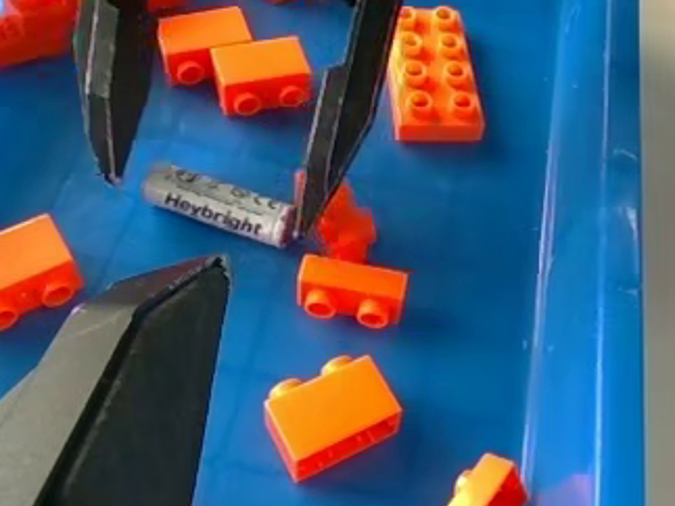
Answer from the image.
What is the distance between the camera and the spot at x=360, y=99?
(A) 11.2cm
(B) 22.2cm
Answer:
(B) 22.2cm
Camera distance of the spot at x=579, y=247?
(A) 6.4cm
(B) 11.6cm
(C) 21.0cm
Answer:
(C) 21.0cm
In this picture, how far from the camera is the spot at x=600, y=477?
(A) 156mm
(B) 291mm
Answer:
(A) 156mm
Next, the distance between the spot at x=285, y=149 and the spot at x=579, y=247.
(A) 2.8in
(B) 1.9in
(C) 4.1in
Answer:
(C) 4.1in
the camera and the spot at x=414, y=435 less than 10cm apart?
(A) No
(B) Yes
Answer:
(A) No
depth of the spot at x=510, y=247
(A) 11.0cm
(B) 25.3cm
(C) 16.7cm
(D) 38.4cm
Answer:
(B) 25.3cm
